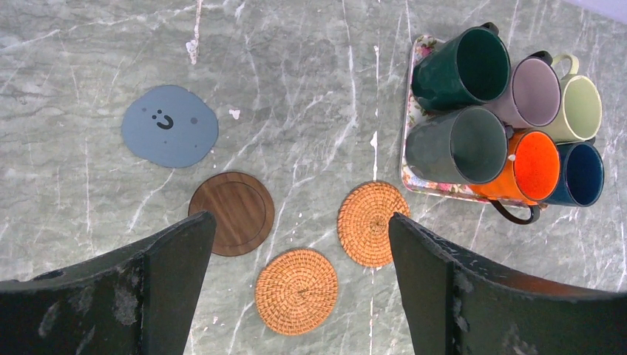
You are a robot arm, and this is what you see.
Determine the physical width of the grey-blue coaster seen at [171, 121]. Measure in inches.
3.3 in
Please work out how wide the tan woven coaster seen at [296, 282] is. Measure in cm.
9.7 cm
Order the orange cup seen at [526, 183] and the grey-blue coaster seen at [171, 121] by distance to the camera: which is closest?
the grey-blue coaster
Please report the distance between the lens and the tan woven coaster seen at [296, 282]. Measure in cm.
36.7 cm
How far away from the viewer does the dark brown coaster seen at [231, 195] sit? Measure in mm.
341 mm
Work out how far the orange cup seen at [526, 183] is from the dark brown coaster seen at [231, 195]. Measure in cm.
37.8 cm
